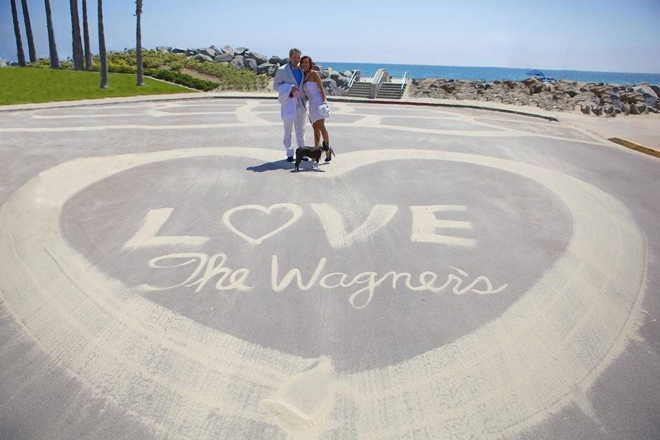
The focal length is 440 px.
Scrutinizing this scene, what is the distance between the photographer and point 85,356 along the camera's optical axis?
126 inches

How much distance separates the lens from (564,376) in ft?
10.3

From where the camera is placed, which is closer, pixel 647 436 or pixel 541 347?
pixel 647 436

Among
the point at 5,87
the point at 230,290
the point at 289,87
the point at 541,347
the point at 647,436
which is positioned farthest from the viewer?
the point at 5,87

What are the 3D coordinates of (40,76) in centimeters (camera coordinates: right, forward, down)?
(-1479, 2230, -737)

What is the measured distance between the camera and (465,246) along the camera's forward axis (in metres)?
5.11

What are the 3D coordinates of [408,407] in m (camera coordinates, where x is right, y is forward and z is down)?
(0.51, 2.86, 1.23)

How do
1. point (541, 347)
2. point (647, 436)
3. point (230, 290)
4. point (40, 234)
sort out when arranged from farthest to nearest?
point (40, 234), point (230, 290), point (541, 347), point (647, 436)

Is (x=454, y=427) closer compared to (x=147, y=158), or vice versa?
(x=454, y=427)

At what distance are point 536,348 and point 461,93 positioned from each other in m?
25.3

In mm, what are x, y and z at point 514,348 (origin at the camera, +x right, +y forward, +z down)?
(1453, 3422, 1006)

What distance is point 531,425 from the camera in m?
2.71

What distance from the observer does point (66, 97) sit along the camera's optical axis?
17.6m

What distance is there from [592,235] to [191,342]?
16.5 ft

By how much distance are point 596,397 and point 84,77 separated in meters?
26.7

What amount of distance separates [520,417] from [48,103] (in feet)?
60.2

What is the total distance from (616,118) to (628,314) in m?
17.6

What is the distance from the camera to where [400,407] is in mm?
2852

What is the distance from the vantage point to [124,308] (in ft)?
12.4

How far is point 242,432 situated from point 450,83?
101 feet

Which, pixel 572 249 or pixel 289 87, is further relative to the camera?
pixel 289 87

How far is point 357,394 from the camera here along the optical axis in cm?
292

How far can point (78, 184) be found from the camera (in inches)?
270
